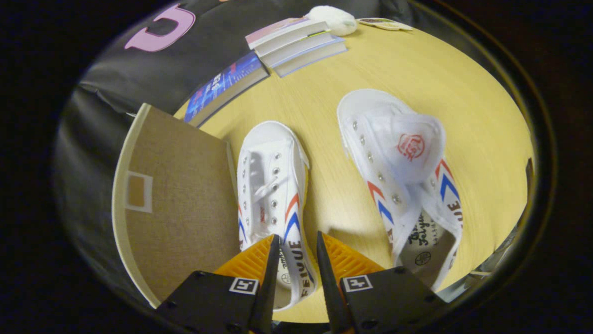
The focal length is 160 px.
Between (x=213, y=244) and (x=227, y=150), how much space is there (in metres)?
0.18

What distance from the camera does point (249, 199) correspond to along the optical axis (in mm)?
166

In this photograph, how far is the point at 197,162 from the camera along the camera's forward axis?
0.20 metres

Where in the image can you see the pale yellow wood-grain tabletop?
(425, 72)

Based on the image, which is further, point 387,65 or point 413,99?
point 387,65

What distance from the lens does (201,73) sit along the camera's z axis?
50.4 cm

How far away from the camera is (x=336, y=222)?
0.16m

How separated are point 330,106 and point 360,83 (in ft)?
0.23

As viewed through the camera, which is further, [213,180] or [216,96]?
[216,96]

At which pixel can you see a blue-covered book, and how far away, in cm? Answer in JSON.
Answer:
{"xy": [223, 89], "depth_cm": 30.9}

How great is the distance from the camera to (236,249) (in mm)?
192

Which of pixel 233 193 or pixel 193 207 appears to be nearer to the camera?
pixel 193 207

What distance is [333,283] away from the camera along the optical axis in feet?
0.21

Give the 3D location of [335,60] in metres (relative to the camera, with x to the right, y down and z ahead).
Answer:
(0.074, -0.236, 0.248)

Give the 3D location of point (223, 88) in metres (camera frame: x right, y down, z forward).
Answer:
(-0.169, -0.209, 0.312)

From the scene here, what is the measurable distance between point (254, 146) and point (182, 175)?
10.2 centimetres

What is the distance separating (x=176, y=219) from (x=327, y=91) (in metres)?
0.28

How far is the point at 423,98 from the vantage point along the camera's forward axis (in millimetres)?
163

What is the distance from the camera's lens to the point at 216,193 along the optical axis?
8.30 inches
